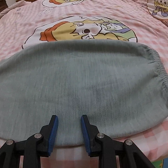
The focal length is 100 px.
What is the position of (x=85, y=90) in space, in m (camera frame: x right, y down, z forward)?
(0.003, 0.009, 0.130)

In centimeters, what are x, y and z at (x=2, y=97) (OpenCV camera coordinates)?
(-15.6, 2.1, 13.3)

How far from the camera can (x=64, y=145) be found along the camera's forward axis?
0.10 metres

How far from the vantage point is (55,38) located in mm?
231

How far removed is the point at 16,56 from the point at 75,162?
22.2 cm

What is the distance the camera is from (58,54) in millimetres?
166

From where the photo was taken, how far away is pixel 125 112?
0.366 ft

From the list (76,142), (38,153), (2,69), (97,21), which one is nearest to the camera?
(38,153)

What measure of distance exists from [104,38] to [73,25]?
0.12m

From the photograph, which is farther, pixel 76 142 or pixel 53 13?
pixel 53 13

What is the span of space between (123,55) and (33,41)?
251mm

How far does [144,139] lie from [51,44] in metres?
0.21

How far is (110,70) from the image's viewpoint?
0.15 metres

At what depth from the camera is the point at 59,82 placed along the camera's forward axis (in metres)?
0.14

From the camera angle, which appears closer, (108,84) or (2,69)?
(108,84)

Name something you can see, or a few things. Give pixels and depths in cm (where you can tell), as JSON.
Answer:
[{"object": "bed", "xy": [163, 128]}, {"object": "elastic waistband", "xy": [163, 73]}, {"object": "grey pants", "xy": [63, 85], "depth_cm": 13.7}]

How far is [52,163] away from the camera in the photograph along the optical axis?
0.286 feet

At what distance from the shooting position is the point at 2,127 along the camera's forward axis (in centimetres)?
10.2
